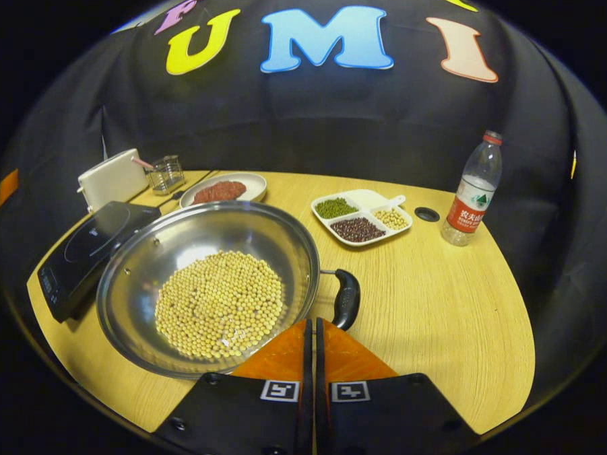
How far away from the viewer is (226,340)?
194mm

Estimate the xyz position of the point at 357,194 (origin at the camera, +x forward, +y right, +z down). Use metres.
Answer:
(0.453, 0.116, -0.081)

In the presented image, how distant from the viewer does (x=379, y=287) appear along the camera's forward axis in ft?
0.872

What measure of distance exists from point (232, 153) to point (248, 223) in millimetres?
464

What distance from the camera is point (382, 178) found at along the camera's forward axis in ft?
1.847

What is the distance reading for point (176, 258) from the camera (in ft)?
0.932

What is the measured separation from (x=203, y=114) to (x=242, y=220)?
0.552 m

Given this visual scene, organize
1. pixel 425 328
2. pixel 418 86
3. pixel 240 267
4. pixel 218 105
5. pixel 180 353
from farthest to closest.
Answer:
pixel 218 105
pixel 418 86
pixel 240 267
pixel 425 328
pixel 180 353

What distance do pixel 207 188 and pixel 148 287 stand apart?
0.333 metres

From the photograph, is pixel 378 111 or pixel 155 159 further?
pixel 155 159

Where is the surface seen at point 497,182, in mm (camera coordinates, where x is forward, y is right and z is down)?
(225, 297, -83)

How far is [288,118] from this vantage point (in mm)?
534

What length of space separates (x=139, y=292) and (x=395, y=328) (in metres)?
0.333

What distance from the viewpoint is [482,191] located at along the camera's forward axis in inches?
9.53

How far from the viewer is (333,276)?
288mm

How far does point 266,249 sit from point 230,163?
1.680ft

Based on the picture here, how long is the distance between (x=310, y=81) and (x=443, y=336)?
0.662 meters

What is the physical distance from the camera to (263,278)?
26.8 cm

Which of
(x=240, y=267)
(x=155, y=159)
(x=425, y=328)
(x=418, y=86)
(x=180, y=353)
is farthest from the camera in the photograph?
(x=155, y=159)

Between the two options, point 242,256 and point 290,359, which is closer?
point 290,359

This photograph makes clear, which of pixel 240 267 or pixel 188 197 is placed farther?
pixel 188 197

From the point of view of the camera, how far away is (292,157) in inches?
23.91

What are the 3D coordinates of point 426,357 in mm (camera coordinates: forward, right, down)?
(168, 133, 163)
